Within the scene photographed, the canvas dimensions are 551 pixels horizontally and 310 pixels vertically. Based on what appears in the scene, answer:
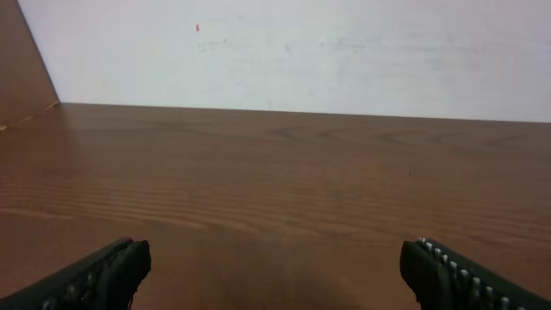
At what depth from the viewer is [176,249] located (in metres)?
0.301

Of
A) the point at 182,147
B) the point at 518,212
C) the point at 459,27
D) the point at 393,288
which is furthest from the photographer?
the point at 459,27

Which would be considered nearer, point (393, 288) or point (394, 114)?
point (393, 288)

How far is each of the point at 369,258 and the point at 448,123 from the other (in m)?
0.425

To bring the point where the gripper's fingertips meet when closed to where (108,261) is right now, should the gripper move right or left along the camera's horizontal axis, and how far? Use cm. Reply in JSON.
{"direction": "left", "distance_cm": 4.7}

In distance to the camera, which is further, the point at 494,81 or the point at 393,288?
the point at 494,81

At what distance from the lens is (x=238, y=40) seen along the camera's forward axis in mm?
557

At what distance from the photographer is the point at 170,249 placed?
0.300m

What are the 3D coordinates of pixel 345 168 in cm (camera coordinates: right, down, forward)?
(10.6, 2.0, 43.6)

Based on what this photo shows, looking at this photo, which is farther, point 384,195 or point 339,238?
point 384,195

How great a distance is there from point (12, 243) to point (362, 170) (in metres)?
0.446

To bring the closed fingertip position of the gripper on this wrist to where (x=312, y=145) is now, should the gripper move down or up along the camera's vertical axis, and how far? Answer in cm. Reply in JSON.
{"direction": "up", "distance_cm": 5.2}

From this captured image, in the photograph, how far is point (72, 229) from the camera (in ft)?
1.053

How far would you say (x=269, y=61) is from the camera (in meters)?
0.574

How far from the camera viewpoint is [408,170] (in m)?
0.437

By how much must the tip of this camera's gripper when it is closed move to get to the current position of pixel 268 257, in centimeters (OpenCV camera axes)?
(-0.9, 7.3, 19.9)

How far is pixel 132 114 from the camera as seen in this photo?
0.598 metres

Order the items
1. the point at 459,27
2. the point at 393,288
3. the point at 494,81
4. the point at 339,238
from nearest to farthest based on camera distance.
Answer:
1. the point at 393,288
2. the point at 339,238
3. the point at 459,27
4. the point at 494,81

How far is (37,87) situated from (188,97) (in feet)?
1.055

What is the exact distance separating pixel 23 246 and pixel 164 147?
22.9cm

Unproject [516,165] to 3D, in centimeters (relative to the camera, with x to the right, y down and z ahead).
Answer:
(38.9, 1.7, 45.1)

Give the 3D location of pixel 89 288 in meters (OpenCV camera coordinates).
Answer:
(-0.048, 0.034, 0.071)

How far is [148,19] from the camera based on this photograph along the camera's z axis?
1.802 feet

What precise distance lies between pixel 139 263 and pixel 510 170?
539 millimetres

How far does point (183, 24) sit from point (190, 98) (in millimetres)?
153

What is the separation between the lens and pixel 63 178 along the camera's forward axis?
40.4 centimetres

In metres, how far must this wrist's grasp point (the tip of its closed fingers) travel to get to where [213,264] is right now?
0.215
